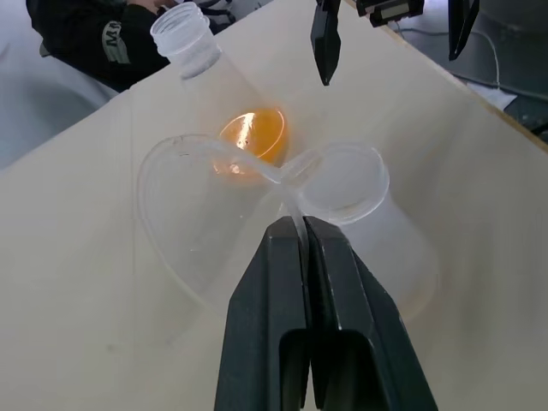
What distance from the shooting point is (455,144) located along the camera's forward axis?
28.7 centimetres

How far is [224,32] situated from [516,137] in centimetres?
57.1

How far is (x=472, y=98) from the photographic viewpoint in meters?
0.310

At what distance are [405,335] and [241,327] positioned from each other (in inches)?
1.17

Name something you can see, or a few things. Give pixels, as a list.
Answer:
- funnel [201, 211]
- clear flask [205, 68]

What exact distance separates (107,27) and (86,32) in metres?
0.056

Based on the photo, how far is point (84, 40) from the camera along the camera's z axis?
0.861 metres

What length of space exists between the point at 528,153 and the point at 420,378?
0.273 m

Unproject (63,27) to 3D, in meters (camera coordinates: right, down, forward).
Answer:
(-0.533, -0.455, 0.845)

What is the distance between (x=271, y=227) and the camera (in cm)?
8.2

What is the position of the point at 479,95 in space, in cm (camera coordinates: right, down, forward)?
(19.0, -10.3, 30.9)

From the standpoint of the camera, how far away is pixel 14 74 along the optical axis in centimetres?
85.0

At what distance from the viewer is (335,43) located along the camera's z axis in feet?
0.860

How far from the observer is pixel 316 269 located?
0.238ft

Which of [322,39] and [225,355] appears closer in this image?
[225,355]

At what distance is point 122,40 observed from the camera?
0.869 meters
